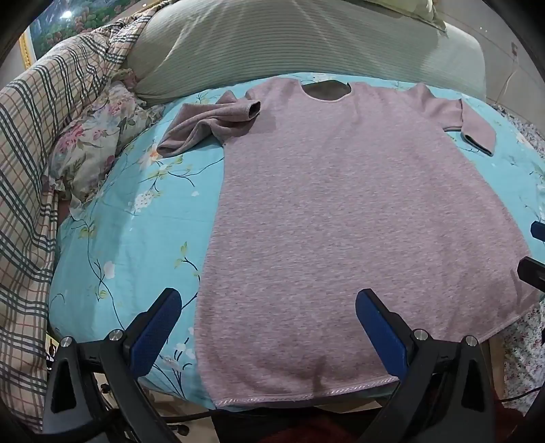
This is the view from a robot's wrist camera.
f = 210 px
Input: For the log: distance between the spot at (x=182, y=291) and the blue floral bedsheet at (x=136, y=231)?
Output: 5.4in
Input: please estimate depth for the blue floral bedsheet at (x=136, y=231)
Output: 10.8in
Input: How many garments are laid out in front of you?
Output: There is one garment laid out.
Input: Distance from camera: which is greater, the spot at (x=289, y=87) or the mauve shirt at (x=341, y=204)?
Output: the spot at (x=289, y=87)
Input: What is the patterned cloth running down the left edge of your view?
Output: It is a plaid cloth, like a blanket or throw.
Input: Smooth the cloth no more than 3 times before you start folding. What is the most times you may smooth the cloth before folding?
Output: 3 times.
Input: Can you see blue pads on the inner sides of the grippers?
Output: Yes, you can.
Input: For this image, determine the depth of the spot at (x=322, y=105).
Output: 15.4in
